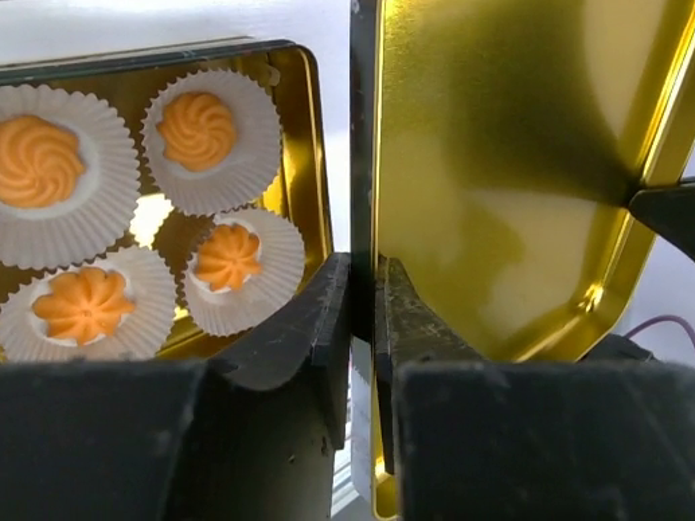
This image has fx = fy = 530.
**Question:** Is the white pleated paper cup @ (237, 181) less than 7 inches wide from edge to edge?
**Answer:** yes

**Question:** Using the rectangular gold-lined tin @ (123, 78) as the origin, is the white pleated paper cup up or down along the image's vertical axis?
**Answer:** down

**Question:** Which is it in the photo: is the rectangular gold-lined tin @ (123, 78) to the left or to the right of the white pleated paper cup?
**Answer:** left

